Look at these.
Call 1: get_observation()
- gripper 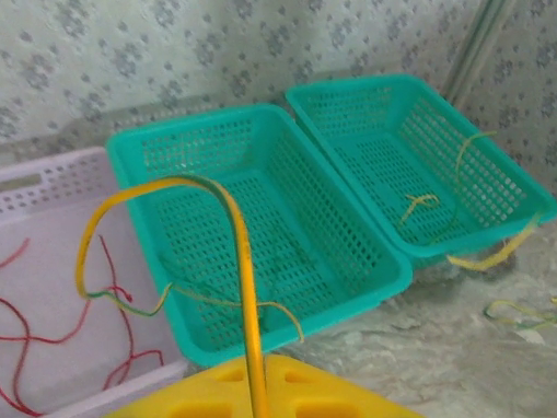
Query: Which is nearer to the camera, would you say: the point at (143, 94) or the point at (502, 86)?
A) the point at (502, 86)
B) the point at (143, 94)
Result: B) the point at (143, 94)
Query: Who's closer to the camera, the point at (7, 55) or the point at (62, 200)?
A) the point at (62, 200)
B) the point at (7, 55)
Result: B) the point at (7, 55)
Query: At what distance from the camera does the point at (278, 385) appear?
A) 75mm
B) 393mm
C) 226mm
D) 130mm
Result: A) 75mm
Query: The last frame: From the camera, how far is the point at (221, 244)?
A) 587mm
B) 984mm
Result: A) 587mm
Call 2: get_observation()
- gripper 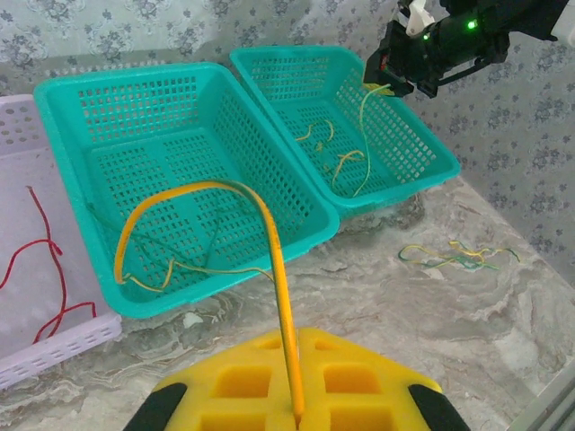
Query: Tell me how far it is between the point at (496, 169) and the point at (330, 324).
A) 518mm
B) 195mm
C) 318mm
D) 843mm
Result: A) 518mm
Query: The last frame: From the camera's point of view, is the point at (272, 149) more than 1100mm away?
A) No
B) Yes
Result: A) No
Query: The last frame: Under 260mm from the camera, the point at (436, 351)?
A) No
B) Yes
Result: A) No
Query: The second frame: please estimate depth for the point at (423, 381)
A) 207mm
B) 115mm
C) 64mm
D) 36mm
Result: C) 64mm
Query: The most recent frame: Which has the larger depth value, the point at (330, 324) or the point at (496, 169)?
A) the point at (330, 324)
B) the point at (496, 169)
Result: B) the point at (496, 169)
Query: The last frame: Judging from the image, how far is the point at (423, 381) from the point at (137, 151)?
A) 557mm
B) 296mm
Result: A) 557mm
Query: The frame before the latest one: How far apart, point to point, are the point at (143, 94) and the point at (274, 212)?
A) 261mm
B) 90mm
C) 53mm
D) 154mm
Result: A) 261mm
